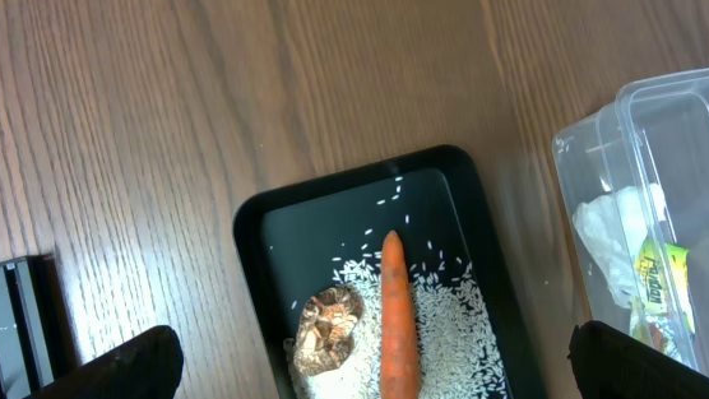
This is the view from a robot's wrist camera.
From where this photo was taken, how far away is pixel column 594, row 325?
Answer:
I'd estimate 86 mm.
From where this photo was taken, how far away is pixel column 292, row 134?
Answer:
I'd estimate 335 mm.
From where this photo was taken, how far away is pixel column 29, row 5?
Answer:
I'd estimate 314 mm.
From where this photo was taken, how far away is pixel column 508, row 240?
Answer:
I'd estimate 358 mm.
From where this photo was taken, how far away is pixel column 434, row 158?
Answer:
I'd estimate 336 mm.
